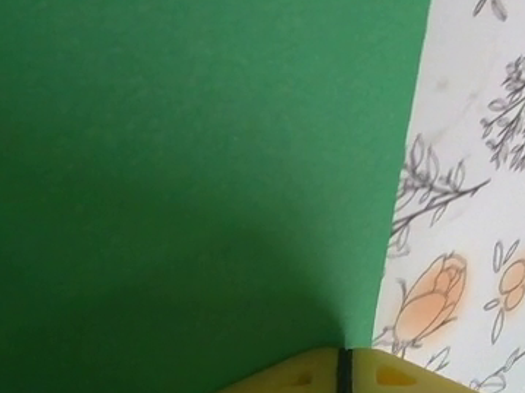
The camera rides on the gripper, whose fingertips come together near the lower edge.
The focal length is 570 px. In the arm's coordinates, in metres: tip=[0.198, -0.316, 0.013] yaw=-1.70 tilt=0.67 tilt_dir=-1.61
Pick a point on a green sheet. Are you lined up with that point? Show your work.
Green sheet: pixel (144, 28)
Spot straight below the gripper: (336, 370)
Gap right in the image ≈ -0.025 m
Gap up in the image ≈ 0.059 m
Image right, in the arm's axes = (cos(yaw), sin(yaw)) = (cos(-1.70), sin(-1.70)) = (-0.129, -0.992)
Image up, in the arm's axes = (-sin(yaw), cos(yaw)) = (0.992, -0.129)
Move = gap right × image right + gap up × image up = -0.025 × (-0.129, -0.992) + 0.059 × (0.992, -0.129) = (0.062, 0.017) m
New position = tip + move = (0.198, -0.316) + (0.062, 0.017) = (0.260, -0.299) m
Distance to move = √(0.062² + 0.017²) = 0.064 m
Lined up (within 0.02 m)? 0.064 ≥ 0.02, so no
